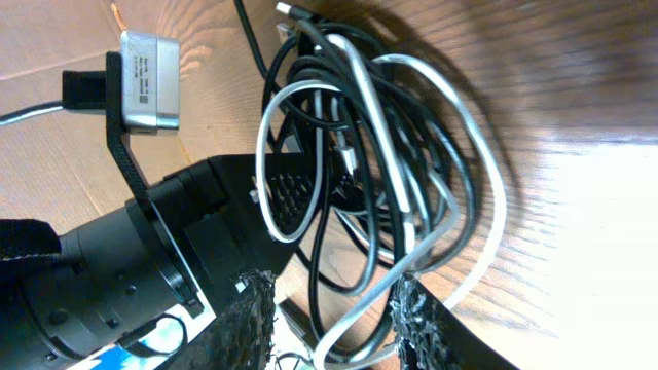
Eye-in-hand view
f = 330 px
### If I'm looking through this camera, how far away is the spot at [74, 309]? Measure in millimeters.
Maybe 132mm.

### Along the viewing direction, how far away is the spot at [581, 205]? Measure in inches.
4.1in or so.

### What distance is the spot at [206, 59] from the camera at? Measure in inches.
It's about 13.7in away.

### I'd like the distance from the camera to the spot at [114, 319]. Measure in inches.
5.5in or so.

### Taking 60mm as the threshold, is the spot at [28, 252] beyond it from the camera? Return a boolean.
true

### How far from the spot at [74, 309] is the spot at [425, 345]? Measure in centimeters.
I'd say 13.9cm.

